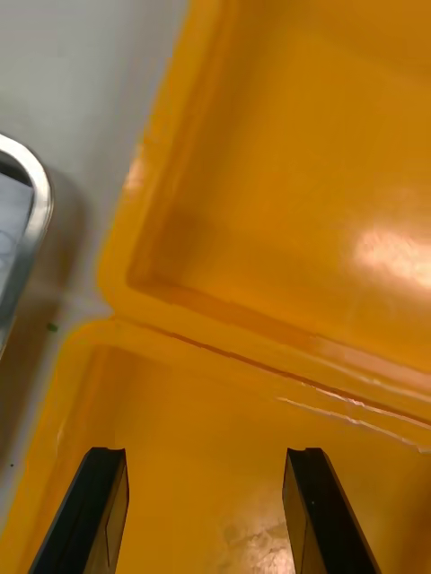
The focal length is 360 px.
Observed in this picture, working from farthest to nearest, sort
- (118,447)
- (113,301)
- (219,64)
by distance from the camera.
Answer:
1. (118,447)
2. (219,64)
3. (113,301)

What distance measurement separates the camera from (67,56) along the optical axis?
23.8cm

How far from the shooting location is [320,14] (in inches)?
9.58

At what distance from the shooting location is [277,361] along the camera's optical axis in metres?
0.20

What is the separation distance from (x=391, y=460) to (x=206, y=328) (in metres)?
0.20

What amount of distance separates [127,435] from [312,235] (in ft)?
0.66

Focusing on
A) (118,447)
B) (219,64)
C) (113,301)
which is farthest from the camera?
(118,447)

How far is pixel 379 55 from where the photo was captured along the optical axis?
248mm

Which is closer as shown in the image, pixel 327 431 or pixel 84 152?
pixel 84 152

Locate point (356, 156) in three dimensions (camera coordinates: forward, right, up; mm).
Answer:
(253, 107, 94)

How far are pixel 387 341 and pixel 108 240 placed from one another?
0.705ft

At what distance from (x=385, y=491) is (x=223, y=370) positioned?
19.5 centimetres

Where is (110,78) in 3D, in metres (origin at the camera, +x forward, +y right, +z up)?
(0.242, -0.067, 0.143)

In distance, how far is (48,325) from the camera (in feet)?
0.83

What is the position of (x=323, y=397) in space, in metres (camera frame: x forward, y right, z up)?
(0.201, 0.066, -0.063)

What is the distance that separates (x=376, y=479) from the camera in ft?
0.91

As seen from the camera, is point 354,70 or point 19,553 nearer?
point 19,553

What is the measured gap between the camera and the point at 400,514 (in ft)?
0.92

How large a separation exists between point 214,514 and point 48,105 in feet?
1.06

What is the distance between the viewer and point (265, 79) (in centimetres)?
24.5

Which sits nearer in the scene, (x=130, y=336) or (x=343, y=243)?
(x=130, y=336)

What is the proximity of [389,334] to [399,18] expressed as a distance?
225 millimetres

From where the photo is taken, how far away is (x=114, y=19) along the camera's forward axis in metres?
0.24
